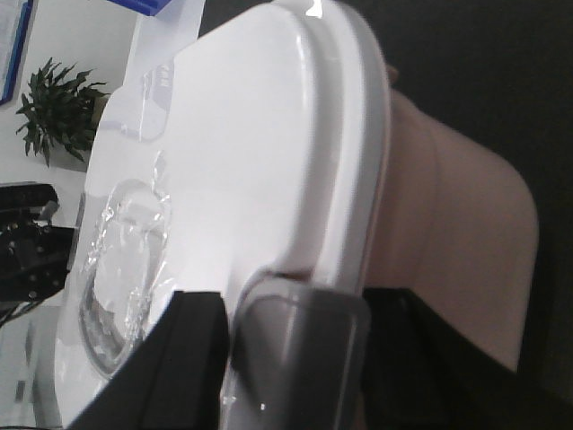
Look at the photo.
Depth comparison between the spot at pixel (97, 355) and the spot at pixel (363, 175): which is farther? The spot at pixel (97, 355).
How far away from the viewer does the grey latch at (299, 340) sit in centimetres? 8.6 centimetres.
Range to the spot at pixel (153, 246) in centimetres? 16.5 centimetres.
From the camera, how far is the spot at pixel (409, 282) in centimetres? 12.2 centimetres.
Guess how far the spot at pixel (321, 92) is from the lens. (in centimetres) 10.0 centimetres.
What is the direct line distance between the grey latch at (299, 340) and the spot at pixel (97, 355) in centimetres? 12.8 centimetres.
Work out how far the spot at pixel (180, 116) is from the camera's viewpoint. (in centimetres) 16.6 centimetres.
What distance is there between the spot at pixel (363, 175) and the spot at pixel (409, 282) in centimetres? 4.2 centimetres.
